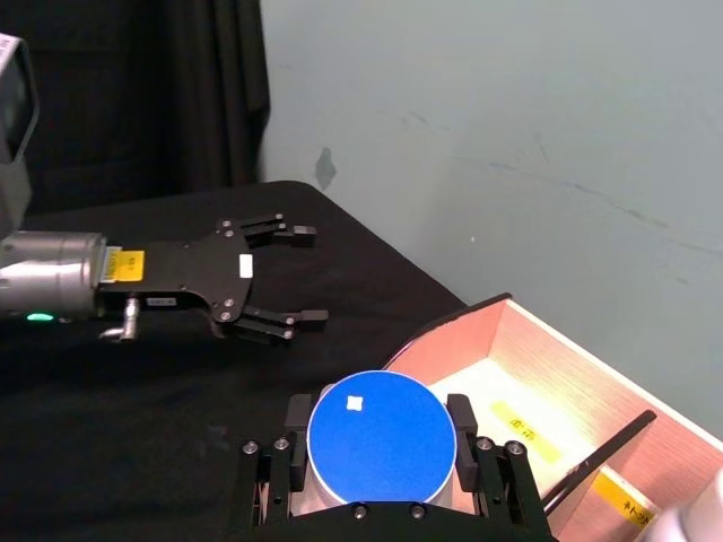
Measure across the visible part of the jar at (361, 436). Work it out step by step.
Physical size ~ 4.6 cm
Edge pixels: (307, 437), (455, 435)
Size in the image = sqrt((455 - 307)**2 + (437 - 435)**2) = 148 px
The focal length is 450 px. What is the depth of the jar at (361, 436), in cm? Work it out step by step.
Distance from the camera = focal length * physical size / size in the image = 450 * 4.6 / 148 = 14.0 cm
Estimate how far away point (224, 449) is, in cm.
34.4
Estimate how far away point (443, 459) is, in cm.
13.1
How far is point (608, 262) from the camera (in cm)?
38.2
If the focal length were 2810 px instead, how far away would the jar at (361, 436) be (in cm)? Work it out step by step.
Distance from the camera = focal length * physical size / size in the image = 2810 * 4.6 / 148 = 87.3 cm
